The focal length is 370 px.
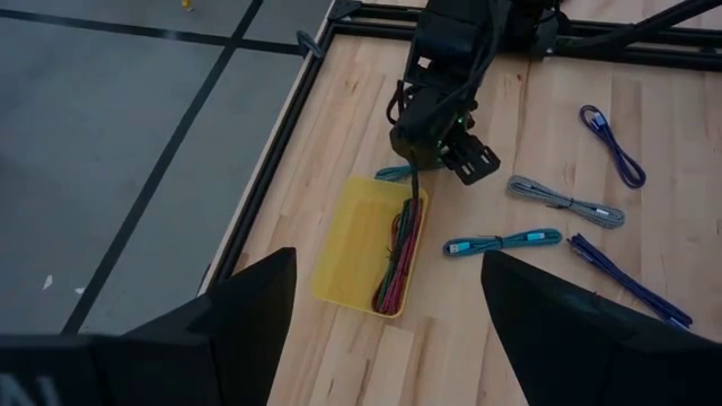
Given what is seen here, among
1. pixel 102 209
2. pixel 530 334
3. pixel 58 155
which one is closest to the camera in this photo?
pixel 530 334

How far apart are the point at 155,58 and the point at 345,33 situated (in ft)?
6.200

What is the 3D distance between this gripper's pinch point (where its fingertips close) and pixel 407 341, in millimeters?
427

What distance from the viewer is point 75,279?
5.209 feet

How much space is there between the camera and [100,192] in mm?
1771

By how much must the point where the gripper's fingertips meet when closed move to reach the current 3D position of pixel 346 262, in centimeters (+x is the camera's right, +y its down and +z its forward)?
(-3.6, 6.6, 44.7)

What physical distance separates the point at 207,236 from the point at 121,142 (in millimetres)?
799

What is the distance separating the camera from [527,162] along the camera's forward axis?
59.0 cm

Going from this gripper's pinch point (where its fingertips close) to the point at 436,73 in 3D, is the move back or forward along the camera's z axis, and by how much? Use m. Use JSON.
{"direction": "forward", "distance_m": 0.294}

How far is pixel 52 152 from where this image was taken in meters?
1.923

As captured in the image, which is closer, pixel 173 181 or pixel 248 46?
pixel 173 181

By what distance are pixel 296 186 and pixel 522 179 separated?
367 millimetres

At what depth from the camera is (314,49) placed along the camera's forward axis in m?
0.721

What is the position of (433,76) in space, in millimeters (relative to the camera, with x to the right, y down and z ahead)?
(78, -144, 404)

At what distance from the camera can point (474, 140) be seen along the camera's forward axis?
1.661 feet

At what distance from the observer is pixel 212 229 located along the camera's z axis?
161.0cm

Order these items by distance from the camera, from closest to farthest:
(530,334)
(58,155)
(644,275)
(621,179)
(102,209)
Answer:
1. (530,334)
2. (644,275)
3. (621,179)
4. (102,209)
5. (58,155)

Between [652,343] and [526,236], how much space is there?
19.98 inches

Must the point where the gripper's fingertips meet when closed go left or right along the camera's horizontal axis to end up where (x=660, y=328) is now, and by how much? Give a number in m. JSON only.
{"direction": "right", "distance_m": 0.042}

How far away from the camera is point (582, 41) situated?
64.8cm

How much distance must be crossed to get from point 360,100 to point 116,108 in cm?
192.4

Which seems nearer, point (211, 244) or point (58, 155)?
point (211, 244)

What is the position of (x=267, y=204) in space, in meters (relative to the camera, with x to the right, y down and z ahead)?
(-0.161, -0.003, 0.615)

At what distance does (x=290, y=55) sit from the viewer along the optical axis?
200.2 cm

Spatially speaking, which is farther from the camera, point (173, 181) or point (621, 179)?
point (173, 181)

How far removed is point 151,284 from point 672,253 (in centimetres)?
170.1

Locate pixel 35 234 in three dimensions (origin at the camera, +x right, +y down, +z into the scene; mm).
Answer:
(-1557, 132, 1715)
